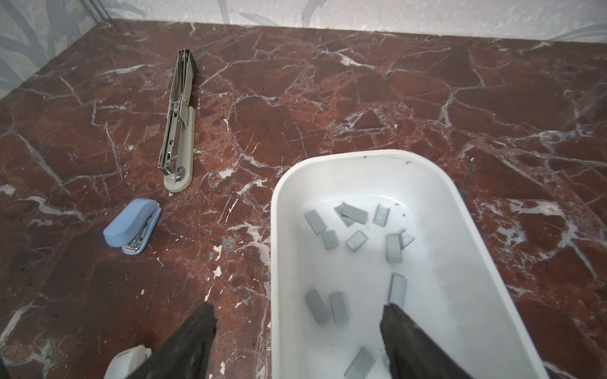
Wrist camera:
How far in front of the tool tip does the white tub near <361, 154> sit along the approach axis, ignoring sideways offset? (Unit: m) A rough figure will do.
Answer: Around 0.14 m.
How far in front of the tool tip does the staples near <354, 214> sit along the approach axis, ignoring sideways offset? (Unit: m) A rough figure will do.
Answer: Around 0.15 m.
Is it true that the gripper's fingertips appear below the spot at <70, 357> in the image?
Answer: No.
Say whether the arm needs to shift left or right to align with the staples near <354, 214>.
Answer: Right.
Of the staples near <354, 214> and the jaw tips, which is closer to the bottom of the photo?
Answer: The jaw tips.
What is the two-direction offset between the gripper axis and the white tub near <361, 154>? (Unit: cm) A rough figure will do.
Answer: Right 7 cm; up 2 cm.
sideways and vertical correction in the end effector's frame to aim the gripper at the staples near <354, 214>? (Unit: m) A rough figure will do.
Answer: Right 0.07 m; down 0.05 m.
